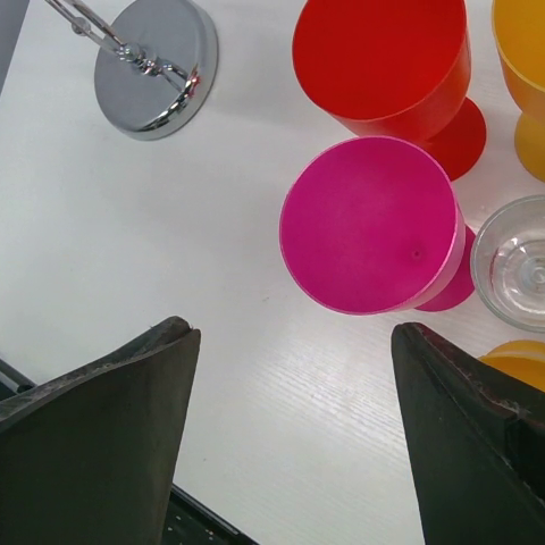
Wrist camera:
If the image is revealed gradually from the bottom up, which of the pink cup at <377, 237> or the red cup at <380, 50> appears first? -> the pink cup
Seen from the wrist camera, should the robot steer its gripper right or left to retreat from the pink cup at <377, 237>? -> left
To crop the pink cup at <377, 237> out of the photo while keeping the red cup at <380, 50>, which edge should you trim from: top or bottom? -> bottom
